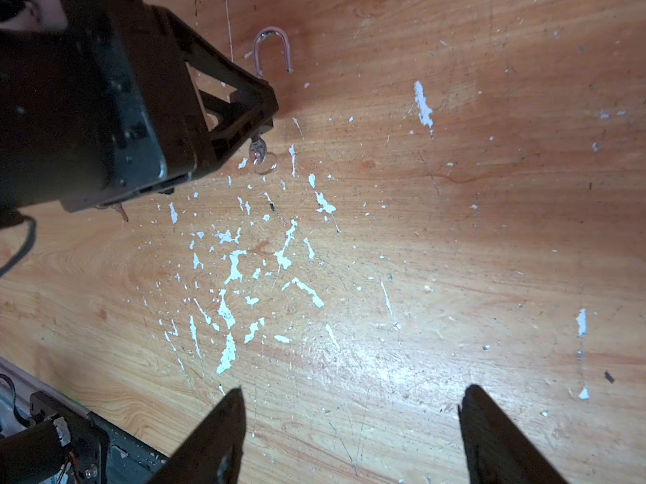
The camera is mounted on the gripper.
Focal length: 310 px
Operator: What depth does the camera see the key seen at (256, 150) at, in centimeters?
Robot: Around 24.2 cm.
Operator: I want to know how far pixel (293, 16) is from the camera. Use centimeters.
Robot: Roughly 23.3 cm from the viewpoint.
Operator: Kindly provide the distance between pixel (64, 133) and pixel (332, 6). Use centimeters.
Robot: I get 18.4 cm.
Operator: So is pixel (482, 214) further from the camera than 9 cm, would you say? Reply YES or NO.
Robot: YES.
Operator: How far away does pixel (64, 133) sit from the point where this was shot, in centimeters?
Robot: 11.5 cm, roughly.
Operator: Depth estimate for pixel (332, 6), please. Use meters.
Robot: 0.214 m, roughly.
